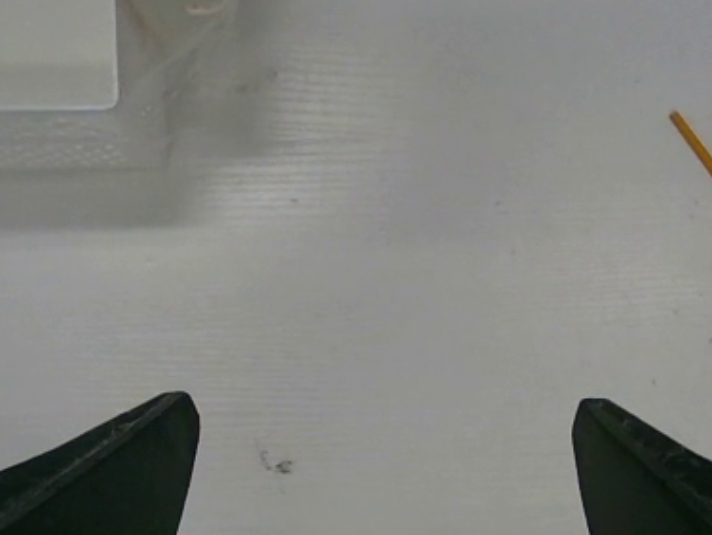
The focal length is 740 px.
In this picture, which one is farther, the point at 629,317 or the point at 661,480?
the point at 629,317

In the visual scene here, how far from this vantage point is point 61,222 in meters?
0.36

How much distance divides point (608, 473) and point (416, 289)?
0.25 metres

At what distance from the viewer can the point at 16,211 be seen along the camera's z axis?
1.181ft

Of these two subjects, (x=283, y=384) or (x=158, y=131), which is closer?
(x=158, y=131)

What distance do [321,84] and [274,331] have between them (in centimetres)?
12.4

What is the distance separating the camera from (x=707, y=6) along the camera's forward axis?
394 millimetres

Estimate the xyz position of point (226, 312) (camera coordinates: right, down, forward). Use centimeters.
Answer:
(-6.2, 2.2, 36.2)

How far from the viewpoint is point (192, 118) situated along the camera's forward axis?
14.56 inches

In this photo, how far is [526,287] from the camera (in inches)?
14.71

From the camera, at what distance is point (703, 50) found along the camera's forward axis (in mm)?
392

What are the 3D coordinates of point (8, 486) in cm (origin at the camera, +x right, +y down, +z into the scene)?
(-4.5, 2.8, 9.7)

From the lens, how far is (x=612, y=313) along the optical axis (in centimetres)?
37.6

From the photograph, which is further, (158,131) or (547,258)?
(547,258)

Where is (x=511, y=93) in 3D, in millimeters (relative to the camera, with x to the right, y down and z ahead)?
(80, -88, 382)

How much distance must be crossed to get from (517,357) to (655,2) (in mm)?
203

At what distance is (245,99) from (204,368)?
13.2 cm

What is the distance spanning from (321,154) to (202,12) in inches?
4.24

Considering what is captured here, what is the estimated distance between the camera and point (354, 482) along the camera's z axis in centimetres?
35.9

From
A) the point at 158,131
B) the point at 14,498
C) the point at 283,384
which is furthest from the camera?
the point at 283,384

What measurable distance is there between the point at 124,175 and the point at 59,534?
0.29 meters

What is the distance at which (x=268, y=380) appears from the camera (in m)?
0.36

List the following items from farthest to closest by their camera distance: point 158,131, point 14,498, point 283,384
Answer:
point 283,384 > point 158,131 > point 14,498
